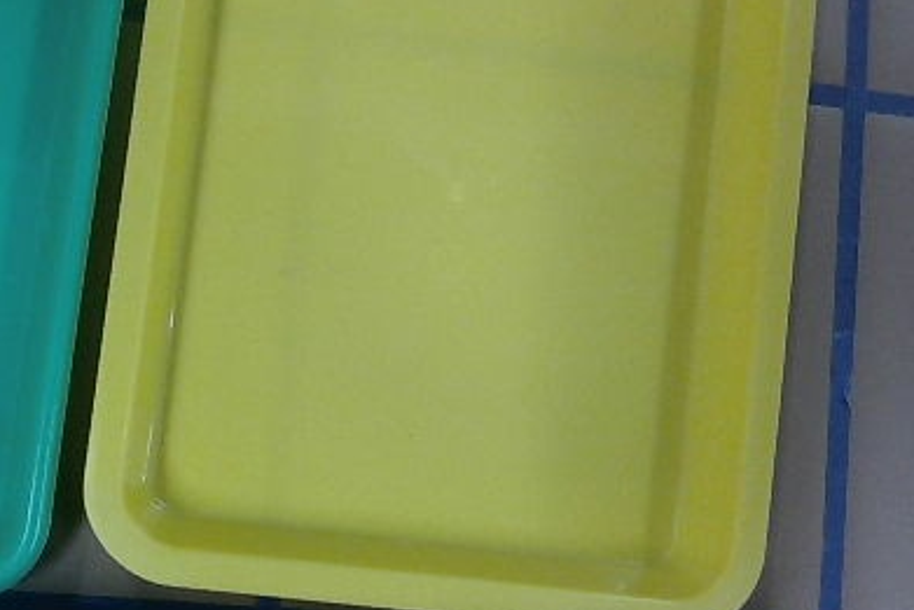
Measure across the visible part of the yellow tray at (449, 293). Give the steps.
Actual span ~ 26.1 cm
Opposite edges: (130, 158), (792, 227)
Span in the image = sqrt((792 - 130)**2 + (227 - 158)**2) = 666 px
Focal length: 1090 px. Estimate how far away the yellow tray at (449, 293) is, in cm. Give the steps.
Depth = focal length * actual span / span in the image = 1090 * 26.1 / 666 = 42.7 cm
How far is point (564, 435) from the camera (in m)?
0.444
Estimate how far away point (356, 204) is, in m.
0.439
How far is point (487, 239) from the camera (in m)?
0.445
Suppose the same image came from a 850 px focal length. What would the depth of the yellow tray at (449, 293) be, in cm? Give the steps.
Depth = focal length * actual span / span in the image = 850 * 26.1 / 666 = 33.3 cm
